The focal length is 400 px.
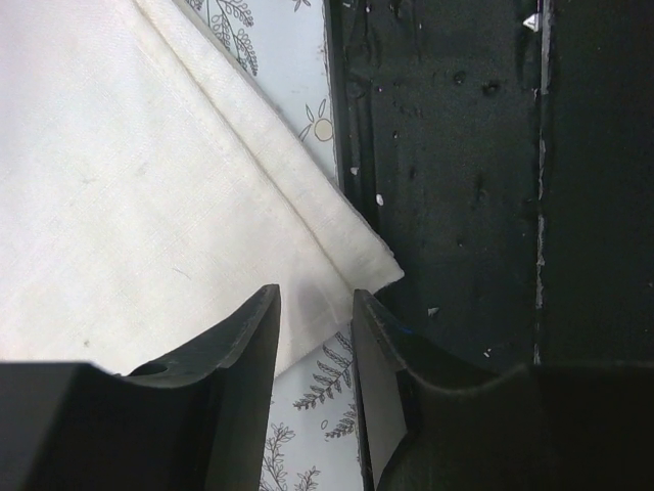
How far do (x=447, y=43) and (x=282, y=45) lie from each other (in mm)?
62

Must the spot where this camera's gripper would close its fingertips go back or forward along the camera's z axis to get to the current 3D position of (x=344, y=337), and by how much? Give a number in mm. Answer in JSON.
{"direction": "forward", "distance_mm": 23}

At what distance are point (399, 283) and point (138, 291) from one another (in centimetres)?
11.6

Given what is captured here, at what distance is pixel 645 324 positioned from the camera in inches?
5.85

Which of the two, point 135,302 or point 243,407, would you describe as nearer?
point 243,407

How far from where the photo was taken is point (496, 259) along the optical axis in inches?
6.10

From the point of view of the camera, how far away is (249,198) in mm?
162

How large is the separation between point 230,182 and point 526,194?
0.115 metres

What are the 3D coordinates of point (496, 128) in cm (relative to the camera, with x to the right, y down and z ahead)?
(6.5, -4.4, 14.6)

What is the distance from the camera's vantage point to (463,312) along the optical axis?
0.161m

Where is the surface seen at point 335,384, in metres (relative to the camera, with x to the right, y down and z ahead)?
(0.007, 0.060, 0.177)

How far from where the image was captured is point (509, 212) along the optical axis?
15.1 cm

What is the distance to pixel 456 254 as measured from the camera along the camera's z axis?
158mm

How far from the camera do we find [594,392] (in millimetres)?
33

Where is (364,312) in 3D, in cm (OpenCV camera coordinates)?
(1.3, 1.9, 11.8)

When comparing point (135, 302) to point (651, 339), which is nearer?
point (651, 339)

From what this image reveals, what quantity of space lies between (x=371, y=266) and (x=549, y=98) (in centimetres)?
8.7

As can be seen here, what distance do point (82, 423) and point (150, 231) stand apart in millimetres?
154

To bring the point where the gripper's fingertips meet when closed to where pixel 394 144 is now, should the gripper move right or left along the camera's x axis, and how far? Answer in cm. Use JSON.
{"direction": "right", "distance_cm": 3.1}

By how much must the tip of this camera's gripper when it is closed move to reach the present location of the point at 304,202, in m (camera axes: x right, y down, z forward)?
(-0.004, -0.036, 0.007)

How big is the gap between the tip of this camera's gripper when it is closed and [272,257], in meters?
0.028

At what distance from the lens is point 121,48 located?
6.39 inches

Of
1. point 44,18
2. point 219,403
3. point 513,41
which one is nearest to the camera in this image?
point 219,403

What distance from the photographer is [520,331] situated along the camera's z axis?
15.8 centimetres

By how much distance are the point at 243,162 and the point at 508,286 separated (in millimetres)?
115

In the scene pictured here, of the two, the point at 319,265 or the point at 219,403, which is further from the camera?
the point at 319,265

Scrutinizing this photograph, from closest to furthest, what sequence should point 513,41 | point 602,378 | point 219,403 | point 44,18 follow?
point 602,378 → point 219,403 → point 513,41 → point 44,18
